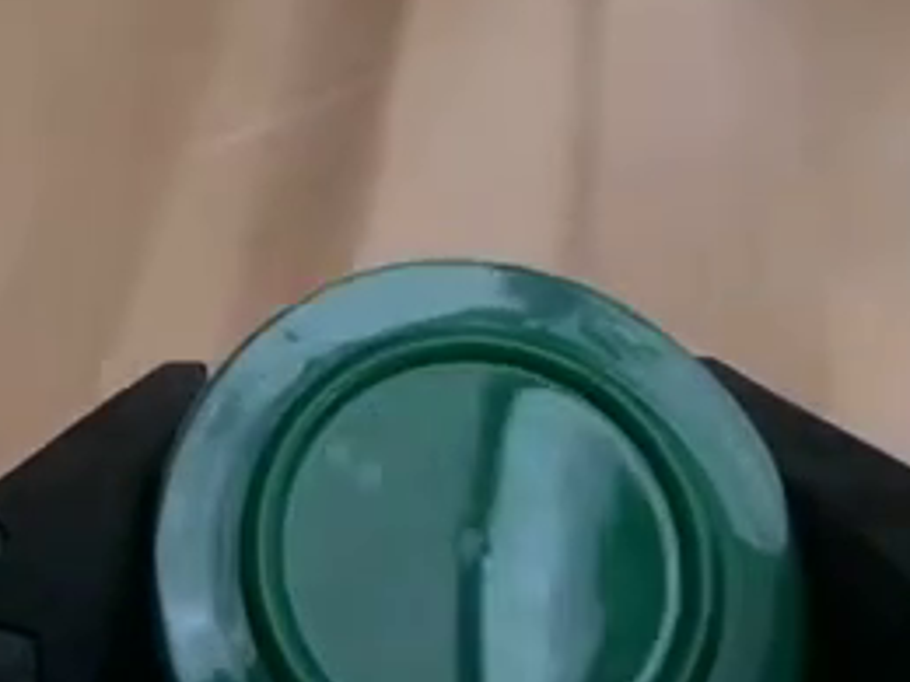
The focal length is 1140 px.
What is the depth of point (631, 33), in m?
0.271
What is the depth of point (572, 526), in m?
0.077
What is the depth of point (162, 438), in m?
0.085
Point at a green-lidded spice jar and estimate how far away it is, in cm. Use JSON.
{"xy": [477, 571], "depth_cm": 7.6}
